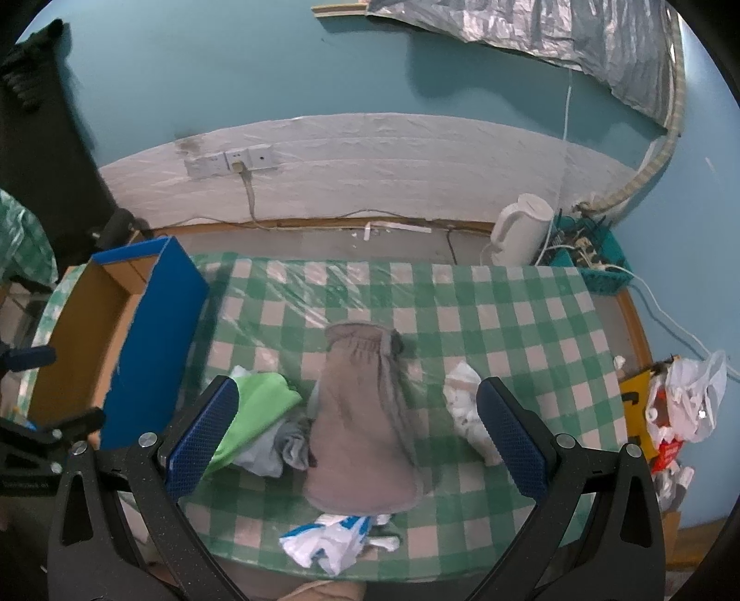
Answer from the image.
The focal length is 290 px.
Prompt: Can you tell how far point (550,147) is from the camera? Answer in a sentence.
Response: Point (550,147) appears at a camera distance of 628 mm.

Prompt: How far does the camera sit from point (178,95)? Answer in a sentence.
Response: Point (178,95) sits 557 mm from the camera.

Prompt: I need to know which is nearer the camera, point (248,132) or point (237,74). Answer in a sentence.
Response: Between point (248,132) and point (237,74), the one that comes first in depth is point (237,74).

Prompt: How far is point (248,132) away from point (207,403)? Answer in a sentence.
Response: The estimated distance from point (207,403) to point (248,132) is 853 mm.

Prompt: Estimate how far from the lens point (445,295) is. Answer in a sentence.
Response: Measured from the camera, point (445,295) is 376 mm away.

